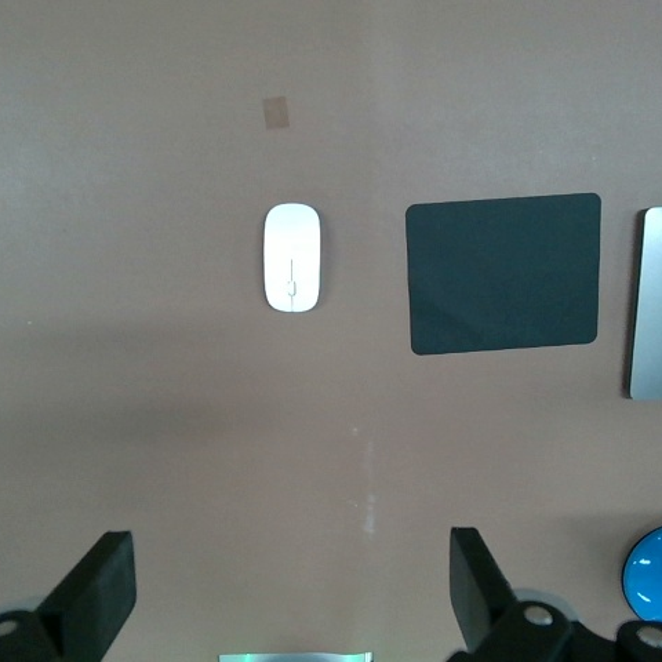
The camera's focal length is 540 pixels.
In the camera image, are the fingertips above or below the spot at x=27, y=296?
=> Below
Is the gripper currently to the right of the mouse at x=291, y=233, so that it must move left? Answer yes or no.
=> Yes
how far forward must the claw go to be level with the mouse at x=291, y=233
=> Approx. 15.9 inches
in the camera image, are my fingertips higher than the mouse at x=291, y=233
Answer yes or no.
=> No
